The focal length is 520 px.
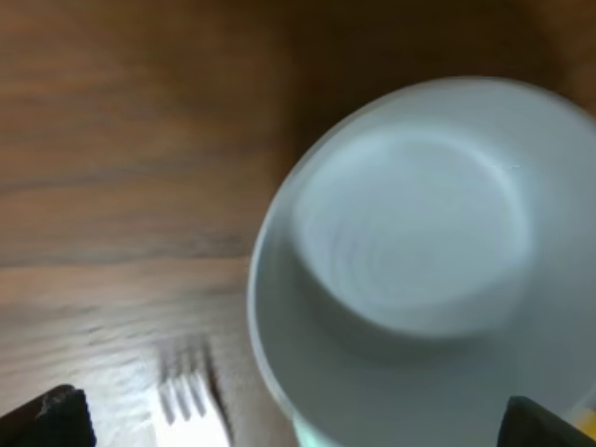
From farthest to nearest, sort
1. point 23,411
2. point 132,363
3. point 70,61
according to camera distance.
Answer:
1. point 132,363
2. point 70,61
3. point 23,411

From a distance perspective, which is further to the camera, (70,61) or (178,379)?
(178,379)

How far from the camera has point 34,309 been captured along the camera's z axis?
184 millimetres

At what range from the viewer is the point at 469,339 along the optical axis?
0.198m

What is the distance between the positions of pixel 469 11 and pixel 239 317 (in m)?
0.137

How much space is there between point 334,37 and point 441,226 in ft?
0.257

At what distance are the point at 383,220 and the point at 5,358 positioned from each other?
14.9 centimetres

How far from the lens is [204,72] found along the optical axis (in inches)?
6.96

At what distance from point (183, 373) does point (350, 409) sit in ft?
0.216

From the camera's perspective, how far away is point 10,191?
176mm

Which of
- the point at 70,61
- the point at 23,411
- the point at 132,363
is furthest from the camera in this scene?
the point at 132,363

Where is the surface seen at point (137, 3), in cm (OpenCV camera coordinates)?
(-5.3, -7.2, 17.1)

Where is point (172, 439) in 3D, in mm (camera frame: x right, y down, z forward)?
(-49, 84, 196)

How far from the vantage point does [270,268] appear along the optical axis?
0.172m

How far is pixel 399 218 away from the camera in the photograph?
19.3 centimetres

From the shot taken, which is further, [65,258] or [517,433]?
[65,258]

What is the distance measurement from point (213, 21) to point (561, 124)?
115 mm

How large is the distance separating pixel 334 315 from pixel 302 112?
0.249 feet

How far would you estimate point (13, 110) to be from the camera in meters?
0.172

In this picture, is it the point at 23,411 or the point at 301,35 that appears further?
the point at 301,35

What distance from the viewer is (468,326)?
0.199 m

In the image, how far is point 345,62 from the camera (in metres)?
0.182

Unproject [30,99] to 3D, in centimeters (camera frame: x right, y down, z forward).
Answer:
(-8.9, -4.1, 17.2)
